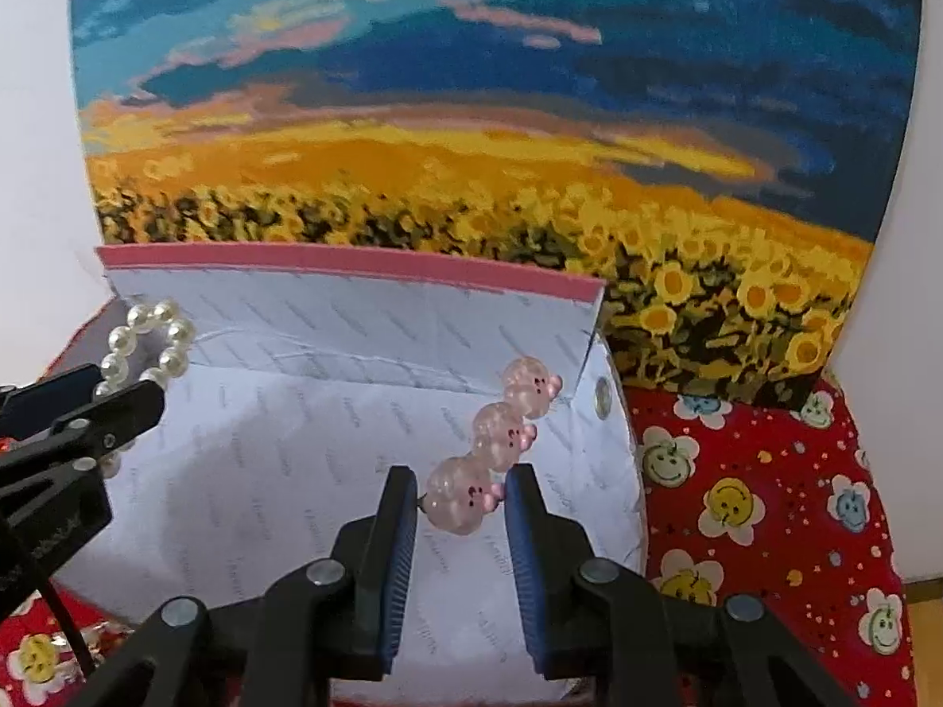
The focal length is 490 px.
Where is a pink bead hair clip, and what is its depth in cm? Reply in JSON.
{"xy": [462, 492], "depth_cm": 12.3}
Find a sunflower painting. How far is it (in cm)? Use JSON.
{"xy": [616, 44], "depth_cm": 16.9}
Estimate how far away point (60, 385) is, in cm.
14.7
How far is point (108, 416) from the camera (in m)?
0.14
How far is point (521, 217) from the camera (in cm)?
22.7
